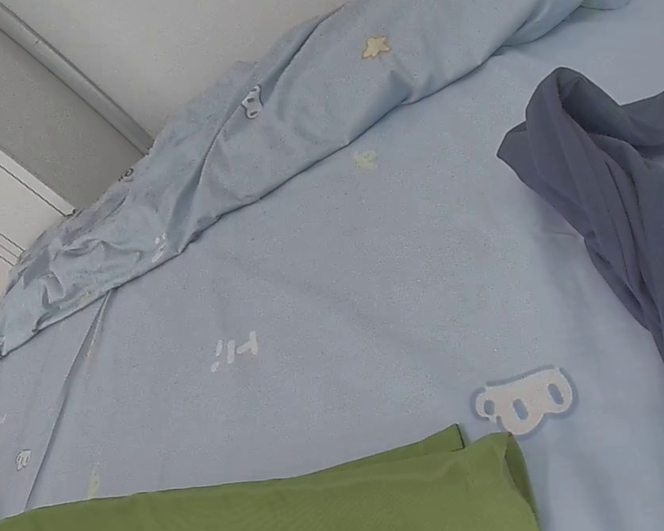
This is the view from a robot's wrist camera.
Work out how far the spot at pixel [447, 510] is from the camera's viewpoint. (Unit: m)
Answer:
0.18m from the camera.
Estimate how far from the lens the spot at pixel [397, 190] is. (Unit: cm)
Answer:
37cm or so.
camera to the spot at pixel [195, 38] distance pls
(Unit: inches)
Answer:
The spot at pixel [195, 38] sits about 52in away.
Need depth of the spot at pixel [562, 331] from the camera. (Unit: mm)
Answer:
I'd say 216mm.
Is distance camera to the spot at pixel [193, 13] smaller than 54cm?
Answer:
Nope
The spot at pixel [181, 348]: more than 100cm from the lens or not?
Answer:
Nope
